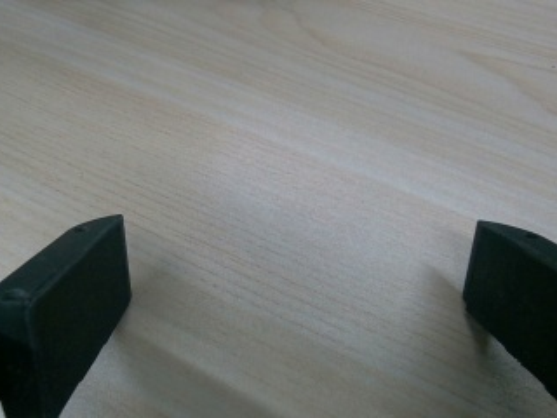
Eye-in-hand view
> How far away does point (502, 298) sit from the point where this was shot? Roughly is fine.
0.06 metres
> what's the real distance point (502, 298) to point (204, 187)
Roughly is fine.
0.06 metres
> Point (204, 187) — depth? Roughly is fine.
0.08 metres
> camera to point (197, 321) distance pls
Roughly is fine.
0.06 metres
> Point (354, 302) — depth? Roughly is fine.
0.07 metres
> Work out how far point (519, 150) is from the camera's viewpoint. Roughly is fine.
0.09 metres
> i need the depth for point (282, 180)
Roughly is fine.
0.08 metres
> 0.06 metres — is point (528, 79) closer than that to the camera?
no
